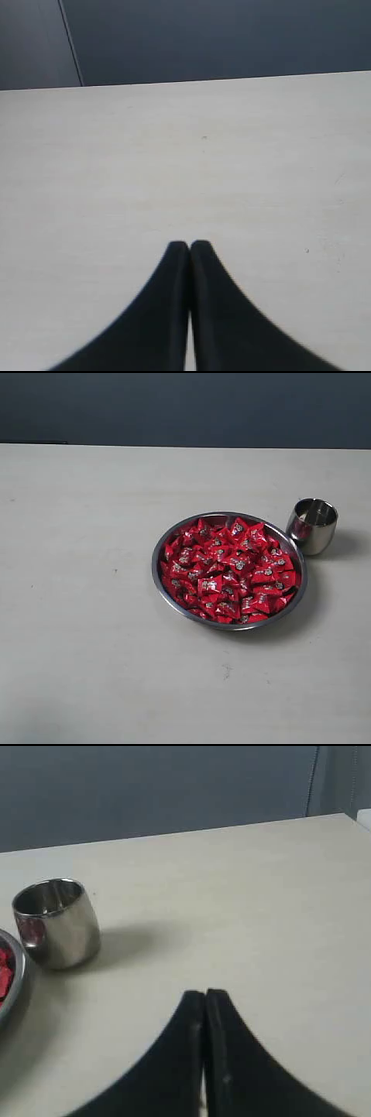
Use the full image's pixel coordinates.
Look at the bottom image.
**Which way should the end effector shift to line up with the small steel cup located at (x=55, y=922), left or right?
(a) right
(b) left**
b

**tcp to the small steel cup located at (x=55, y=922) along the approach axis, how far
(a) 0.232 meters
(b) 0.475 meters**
a

